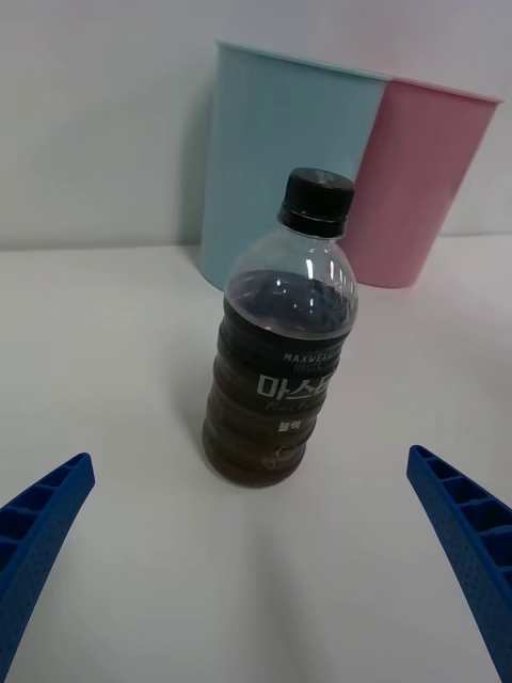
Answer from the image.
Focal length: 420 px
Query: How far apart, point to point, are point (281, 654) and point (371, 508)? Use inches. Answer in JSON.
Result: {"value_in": 4.0}
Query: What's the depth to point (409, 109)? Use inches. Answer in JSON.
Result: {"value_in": 16.4}
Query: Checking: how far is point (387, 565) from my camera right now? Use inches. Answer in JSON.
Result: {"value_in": 9.0}
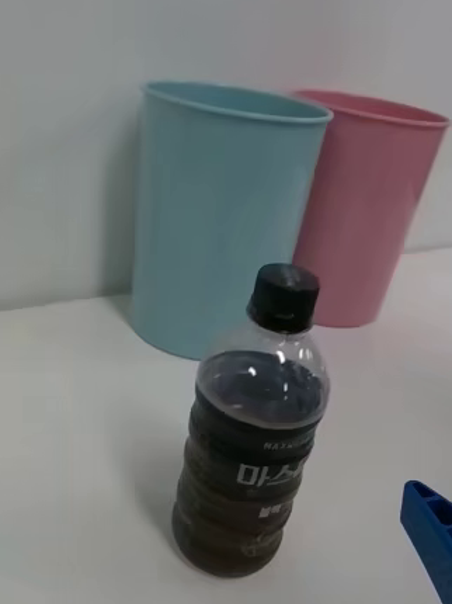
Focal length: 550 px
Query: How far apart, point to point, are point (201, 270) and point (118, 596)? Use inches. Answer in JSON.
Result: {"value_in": 10.6}
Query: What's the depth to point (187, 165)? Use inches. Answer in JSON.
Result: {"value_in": 17.3}
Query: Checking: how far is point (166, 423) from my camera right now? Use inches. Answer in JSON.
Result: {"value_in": 17.0}
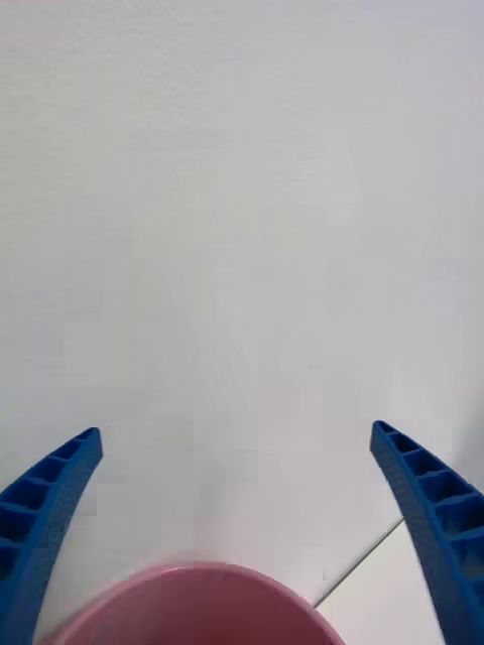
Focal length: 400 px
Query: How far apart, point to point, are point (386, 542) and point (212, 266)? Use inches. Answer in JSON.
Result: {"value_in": 20.2}
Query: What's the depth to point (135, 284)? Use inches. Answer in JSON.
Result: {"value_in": 6.5}
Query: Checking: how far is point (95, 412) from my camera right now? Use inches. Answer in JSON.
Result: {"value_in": 6.7}
